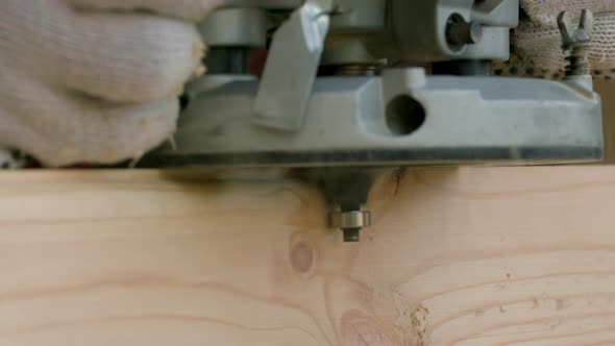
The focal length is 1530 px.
1. I'm checking: point x=469, y=123 further than 20cm from the camera? Yes or no?
Yes.
2. Please estimate how far the metal screw located at x=576, y=42 lies from point x=469, y=123. In cm, please. Reply in plain English.
The estimated distance from point x=469, y=123 to the metal screw located at x=576, y=42 is 7.6cm.
3. Give the 3D distance separating point x=603, y=23 and point x=534, y=237. In cm, please. Reply in plain English.
Going straight from point x=603, y=23 to point x=534, y=237 covers 8.6cm.
4. how far away is the metal screw located at x=576, y=42 from the camera in this shot
In cm, please. Reply in plain English.
The camera is separated from the metal screw located at x=576, y=42 by 52.7cm.
5. Tell me the distance from the viewpoint to point x=502, y=224. In cm, please. Reply in plain English.
By my estimate, point x=502, y=224 is 58.3cm from the camera.
